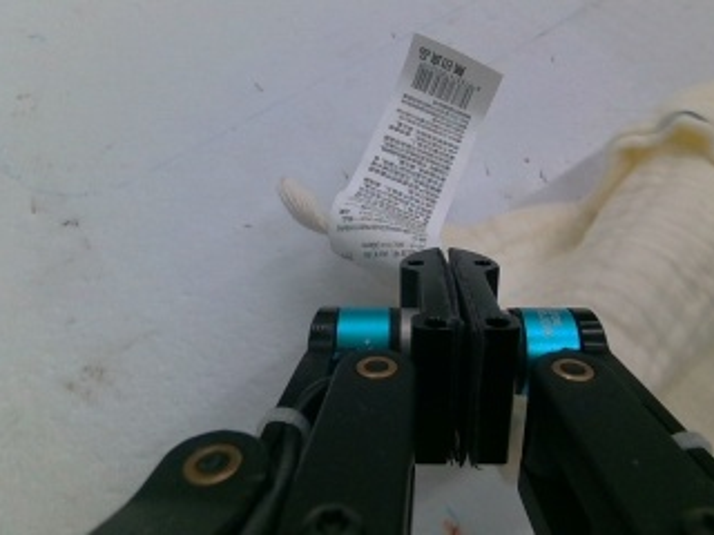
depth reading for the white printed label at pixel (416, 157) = 0.124 metres
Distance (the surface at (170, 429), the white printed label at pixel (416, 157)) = 0.097 metres
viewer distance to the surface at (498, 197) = 0.170 metres
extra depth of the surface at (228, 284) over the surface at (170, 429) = 0.021 metres
